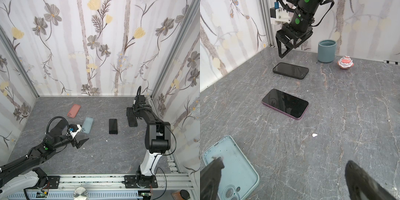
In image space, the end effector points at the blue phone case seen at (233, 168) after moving down.
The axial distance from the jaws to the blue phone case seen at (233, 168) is 11.6 centimeters.
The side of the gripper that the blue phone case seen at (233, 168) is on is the left.
